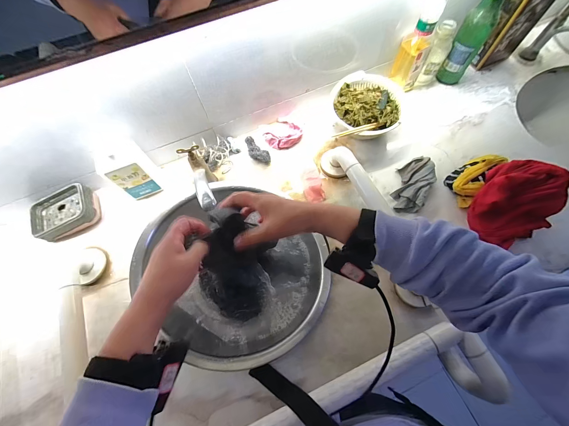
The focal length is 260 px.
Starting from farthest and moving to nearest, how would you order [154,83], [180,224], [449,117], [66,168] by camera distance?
[449,117], [66,168], [154,83], [180,224]

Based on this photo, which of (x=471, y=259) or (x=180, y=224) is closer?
(x=471, y=259)

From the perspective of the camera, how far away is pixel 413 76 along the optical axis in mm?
667

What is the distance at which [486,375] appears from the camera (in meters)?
0.384

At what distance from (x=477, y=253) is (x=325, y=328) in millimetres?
318

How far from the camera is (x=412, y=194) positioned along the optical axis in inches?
21.99

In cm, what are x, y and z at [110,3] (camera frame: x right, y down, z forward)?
(-34.5, -41.4, 50.5)

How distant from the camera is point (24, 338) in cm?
50.0

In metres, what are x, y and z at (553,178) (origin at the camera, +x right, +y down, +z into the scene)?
(0.486, -0.062, 0.462)

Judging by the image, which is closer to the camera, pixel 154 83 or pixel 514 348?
pixel 514 348

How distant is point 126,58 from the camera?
416mm

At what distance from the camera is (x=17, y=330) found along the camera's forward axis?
1.657 feet

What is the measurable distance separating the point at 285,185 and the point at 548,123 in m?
0.889

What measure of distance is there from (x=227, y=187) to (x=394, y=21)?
0.561 m

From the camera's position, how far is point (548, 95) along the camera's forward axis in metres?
0.817

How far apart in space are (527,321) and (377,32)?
0.691m

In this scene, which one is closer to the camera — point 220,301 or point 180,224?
point 180,224

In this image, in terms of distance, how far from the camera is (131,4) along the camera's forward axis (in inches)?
29.67

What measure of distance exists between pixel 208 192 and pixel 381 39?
579mm

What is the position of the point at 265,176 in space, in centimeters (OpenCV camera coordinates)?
(-4.7, -9.0, 63.0)

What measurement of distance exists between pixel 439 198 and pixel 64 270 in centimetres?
86.1

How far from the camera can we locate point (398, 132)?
0.670 m

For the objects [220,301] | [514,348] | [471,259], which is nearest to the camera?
[514,348]
